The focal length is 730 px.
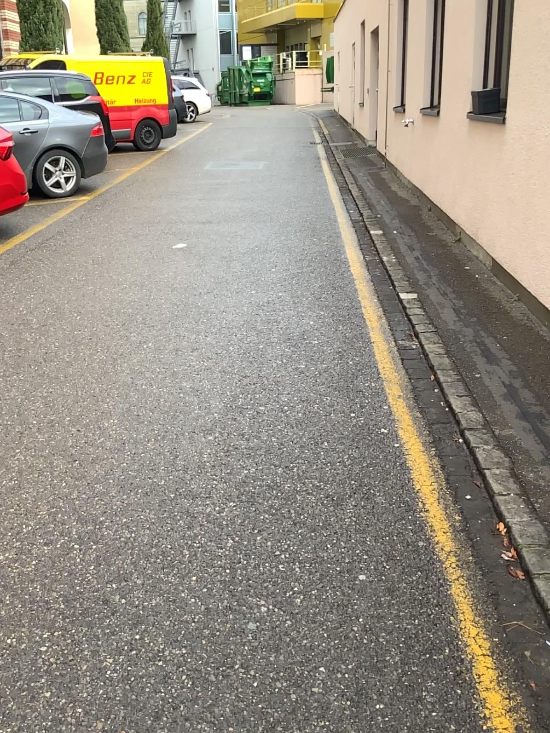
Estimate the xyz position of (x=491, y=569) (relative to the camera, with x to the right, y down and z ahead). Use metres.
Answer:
(0.71, 0.66, 2.44)

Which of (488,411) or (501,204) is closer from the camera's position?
(488,411)

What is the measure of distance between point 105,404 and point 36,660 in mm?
1699

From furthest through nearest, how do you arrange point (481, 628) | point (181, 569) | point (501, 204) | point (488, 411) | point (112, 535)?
point (501, 204) > point (488, 411) > point (112, 535) > point (181, 569) > point (481, 628)

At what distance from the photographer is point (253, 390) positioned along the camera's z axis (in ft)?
12.4

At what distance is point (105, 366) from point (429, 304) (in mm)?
2232

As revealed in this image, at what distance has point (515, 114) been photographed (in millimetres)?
4552

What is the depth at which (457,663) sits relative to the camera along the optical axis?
206 cm

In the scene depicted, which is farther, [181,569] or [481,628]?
[181,569]

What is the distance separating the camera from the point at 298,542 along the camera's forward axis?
258cm

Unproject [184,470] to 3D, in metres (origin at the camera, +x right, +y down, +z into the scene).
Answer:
(-0.37, 0.43, 3.04)

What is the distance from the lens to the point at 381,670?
2.04 m

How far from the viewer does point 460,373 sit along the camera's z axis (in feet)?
12.8

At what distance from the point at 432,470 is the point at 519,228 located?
90.1 inches

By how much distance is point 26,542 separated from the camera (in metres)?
2.56

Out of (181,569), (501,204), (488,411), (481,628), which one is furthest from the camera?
(501,204)

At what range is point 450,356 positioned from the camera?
4145 millimetres

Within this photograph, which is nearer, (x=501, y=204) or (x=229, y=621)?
(x=229, y=621)

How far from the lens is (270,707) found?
192 cm

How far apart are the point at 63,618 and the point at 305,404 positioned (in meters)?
1.74

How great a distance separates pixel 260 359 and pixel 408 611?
7.02 ft

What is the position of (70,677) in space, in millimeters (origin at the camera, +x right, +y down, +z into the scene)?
(-552, 839, 1998)

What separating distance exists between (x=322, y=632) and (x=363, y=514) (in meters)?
0.64
